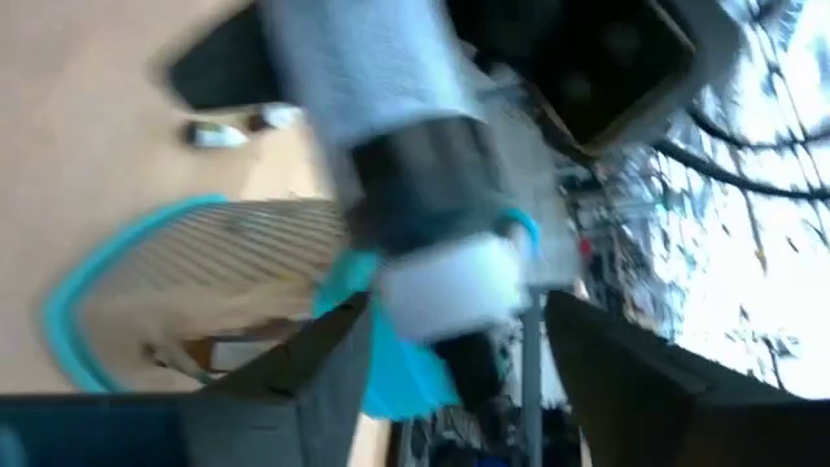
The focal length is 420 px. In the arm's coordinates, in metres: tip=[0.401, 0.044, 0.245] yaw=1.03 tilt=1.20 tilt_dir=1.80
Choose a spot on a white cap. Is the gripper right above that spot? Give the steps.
White cap: pixel (453, 292)
Where the gripper would land: (29, 345)
Offset right in the picture ≈ -0.034 m (as if seen from straight overhead; perspective puts the point's pixel right of the landing spot)
Offset up in the picture ≈ -0.004 m
Picture right, in the arm's axes = (cos(yaw), sin(yaw)) = (cos(1.03), sin(1.03)) = (0.515, 0.857)
Picture up, in the arm's axes = (-sin(yaw), cos(yaw)) = (-0.857, 0.515)
Move = offset right * picture right + offset up * picture up = -0.034 * (0.515, 0.857) + (-0.004) * (-0.857, 0.515) = (-0.014, -0.031) m
Target = tip + move = (0.401, 0.044) + (-0.014, -0.031) = (0.387, 0.013) m
Distance to move = sqrt((-0.014)^2 + (-0.031)^2) = 0.034 m
Lined up (within 0.02 m)? 0.034 >= 0.02, so no
